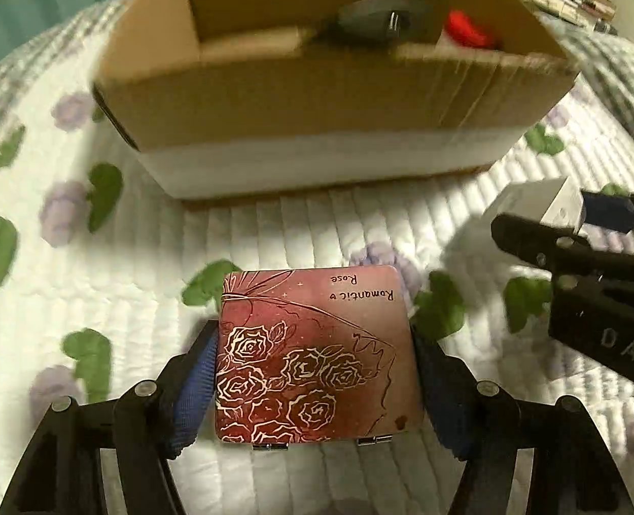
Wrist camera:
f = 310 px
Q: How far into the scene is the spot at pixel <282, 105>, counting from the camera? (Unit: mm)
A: 103 mm
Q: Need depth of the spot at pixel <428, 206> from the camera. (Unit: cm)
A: 17.3 cm
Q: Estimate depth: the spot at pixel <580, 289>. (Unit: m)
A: 0.089 m
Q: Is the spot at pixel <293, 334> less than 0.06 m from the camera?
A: no
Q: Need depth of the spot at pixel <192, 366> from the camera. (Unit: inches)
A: 3.4 in
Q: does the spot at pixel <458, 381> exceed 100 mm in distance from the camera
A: no
